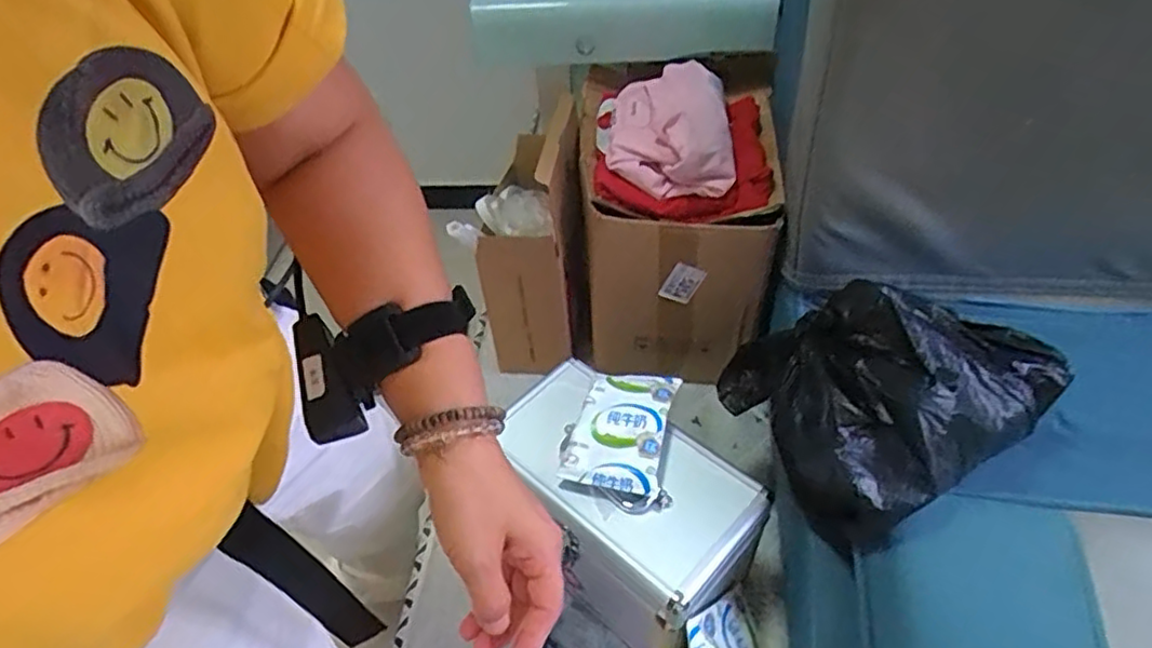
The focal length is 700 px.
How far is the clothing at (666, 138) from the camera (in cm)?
88.8
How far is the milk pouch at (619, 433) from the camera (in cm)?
71.7
